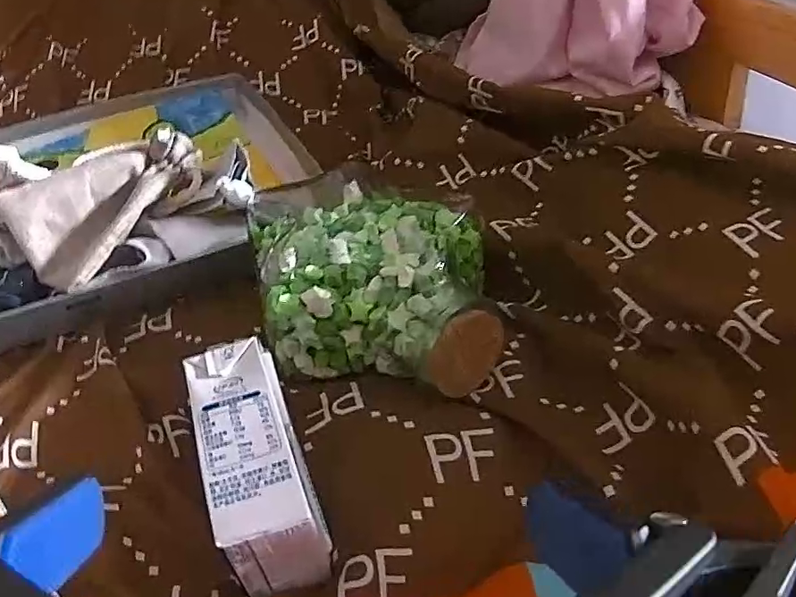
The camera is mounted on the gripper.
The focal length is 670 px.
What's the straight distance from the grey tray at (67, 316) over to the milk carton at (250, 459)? roughly 0.19 metres
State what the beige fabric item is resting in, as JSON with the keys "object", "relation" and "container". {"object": "beige fabric item", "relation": "in", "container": "grey tray"}
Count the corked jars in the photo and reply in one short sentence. There is one corked jar.
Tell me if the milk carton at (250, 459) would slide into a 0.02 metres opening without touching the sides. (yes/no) no
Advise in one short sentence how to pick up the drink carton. Grip the carton gently across its narrow sides so it isn't crushed.
